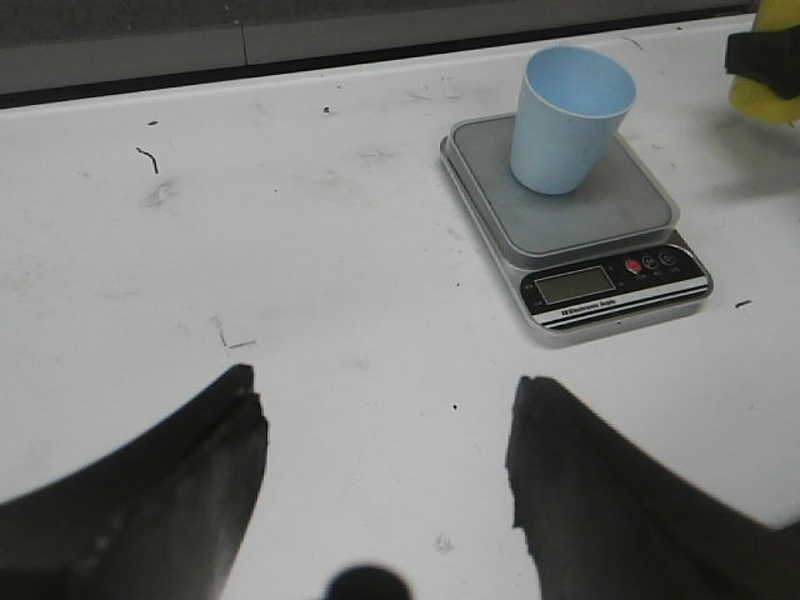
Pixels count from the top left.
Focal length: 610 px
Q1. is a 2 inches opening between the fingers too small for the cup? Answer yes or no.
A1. yes

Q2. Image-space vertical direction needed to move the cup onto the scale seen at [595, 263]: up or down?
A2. down

